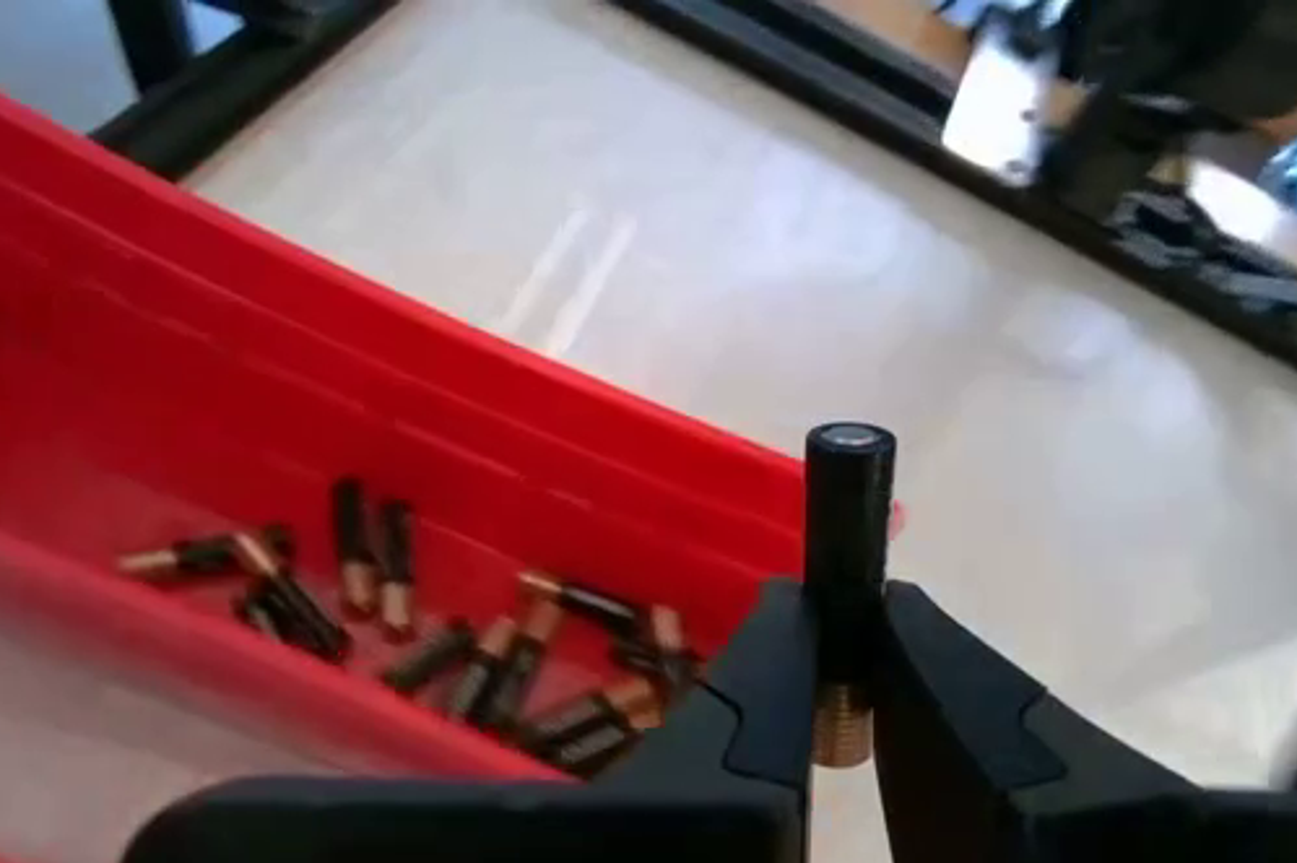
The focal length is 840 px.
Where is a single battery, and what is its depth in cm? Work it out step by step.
Location: (846, 562)
Opposite edges: (842, 766), (851, 423)
Span in pixels = √((851 - 842)² + (766 - 423)²) = 343 px
True span ≈ 4.1 cm
Distance from the camera = focal length · true span / span in pixels = 840 · 4.1 / 343 = 10.0 cm
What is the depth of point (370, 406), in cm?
24.2
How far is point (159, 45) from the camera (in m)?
0.344
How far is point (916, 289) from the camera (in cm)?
41.9
